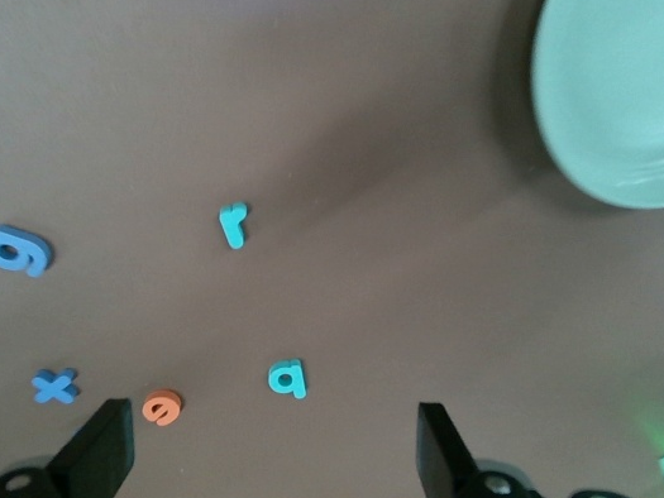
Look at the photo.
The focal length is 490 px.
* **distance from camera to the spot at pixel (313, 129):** 28 centimetres
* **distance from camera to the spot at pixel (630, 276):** 37 centimetres
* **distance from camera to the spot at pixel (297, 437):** 39 centimetres
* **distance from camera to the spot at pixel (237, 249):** 31 centimetres
